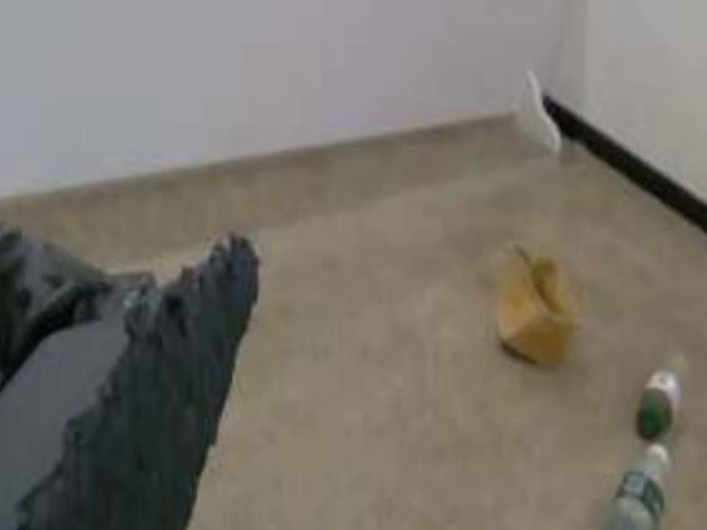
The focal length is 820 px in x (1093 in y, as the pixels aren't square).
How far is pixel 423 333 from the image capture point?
1223mm

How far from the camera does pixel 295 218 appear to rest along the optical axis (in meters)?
1.386

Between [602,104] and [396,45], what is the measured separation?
1.986ft

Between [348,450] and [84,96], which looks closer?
[348,450]

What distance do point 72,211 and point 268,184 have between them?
1.053ft

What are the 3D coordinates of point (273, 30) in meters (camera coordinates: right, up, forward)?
(-0.122, 0.289, 1.401)

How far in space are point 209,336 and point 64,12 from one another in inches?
45.02

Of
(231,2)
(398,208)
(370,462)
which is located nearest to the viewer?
(370,462)

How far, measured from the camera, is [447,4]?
1.656 meters

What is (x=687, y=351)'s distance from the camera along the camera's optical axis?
134.1cm

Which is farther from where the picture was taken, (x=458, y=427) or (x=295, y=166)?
(x=295, y=166)

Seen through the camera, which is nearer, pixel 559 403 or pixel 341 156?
pixel 559 403

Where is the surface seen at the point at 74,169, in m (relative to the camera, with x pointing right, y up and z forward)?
(-0.380, 0.100, 1.255)

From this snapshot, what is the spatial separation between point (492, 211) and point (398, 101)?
0.258 m

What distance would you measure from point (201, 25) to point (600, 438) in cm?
75.6

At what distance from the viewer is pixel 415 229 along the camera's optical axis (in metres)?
1.452

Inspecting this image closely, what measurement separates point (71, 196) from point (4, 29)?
0.216 m

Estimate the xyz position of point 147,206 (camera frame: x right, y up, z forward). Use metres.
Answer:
(-0.294, 0.065, 1.307)

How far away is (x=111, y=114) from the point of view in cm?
126.4

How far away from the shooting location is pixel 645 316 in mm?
1401

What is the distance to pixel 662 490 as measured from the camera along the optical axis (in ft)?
3.179

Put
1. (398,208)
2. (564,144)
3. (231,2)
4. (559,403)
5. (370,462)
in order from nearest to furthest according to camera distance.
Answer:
1. (370,462)
2. (559,403)
3. (231,2)
4. (398,208)
5. (564,144)

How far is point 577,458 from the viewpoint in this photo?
1075mm
